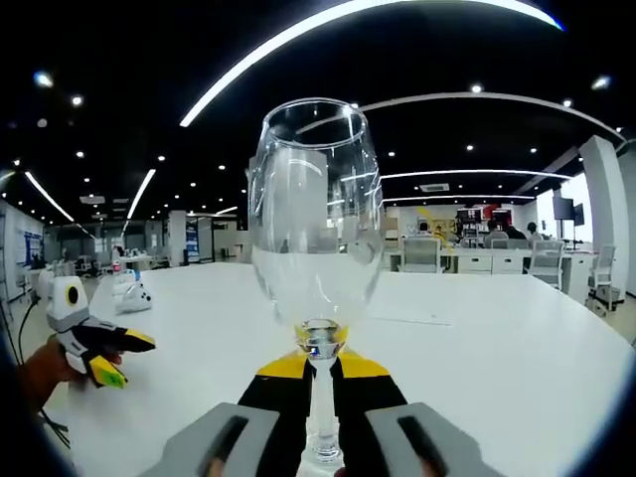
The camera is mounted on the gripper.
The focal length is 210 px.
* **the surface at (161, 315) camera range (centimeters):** 41.1
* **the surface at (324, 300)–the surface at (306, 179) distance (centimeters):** 4.9
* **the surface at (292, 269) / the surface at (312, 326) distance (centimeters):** 2.6
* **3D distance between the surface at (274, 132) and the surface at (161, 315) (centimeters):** 55.3
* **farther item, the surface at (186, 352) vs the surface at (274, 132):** surface at (186, 352)
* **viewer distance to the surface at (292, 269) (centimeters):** 8.2
